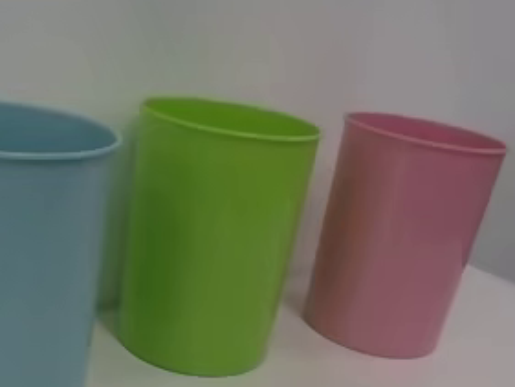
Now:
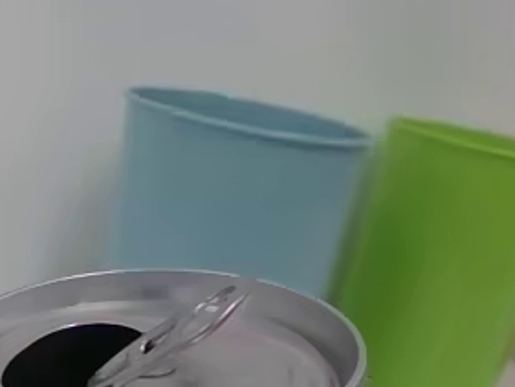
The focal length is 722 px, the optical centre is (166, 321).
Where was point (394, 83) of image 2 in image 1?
[144, 65]
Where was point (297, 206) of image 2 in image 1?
[54, 218]
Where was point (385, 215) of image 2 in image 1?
[150, 196]
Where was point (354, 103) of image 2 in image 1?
[109, 88]
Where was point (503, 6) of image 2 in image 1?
out of view
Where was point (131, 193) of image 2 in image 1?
out of view
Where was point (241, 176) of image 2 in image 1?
out of view
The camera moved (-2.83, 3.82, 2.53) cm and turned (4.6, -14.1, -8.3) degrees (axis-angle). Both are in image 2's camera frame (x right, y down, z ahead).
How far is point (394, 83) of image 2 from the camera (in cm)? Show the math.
Match in image 1: (144, 65)
Lens distortion: small
With the camera's turn undone = (144, 65) rotated by (-4.6, 14.1, 8.3) degrees = (356, 135)
Parallax in y = 135 - 83 = 52 px
Pixels from centre = 135 - 321 = -186 px
Depth = (focal length * move down - pixels from centre * move ahead) / parallax = (722 * 3.82 - (-186) * 2.53) / 52 = (2758.04 - (-470.58)) / 52 = 3228.62 / 52 = 62.1 cm
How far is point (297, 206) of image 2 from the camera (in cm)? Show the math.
Match in image 1: (54, 218)
Lens distortion: small
With the camera's turn undone = (54, 218) rotated by (-4.6, 14.1, 8.3) degrees = (244, 275)
Parallax in y = 275 - 206 = 69 px
Pixels from centre = 275 - 321 = -46 px
Depth = (focal length * move down - pixels from centre * move ahead) / parallax = (722 * 3.82 - (-46) * 2.53) / 69 = (2758.04 - (-116.38)) / 69 = 2874.42 / 69 = 41.7 cm
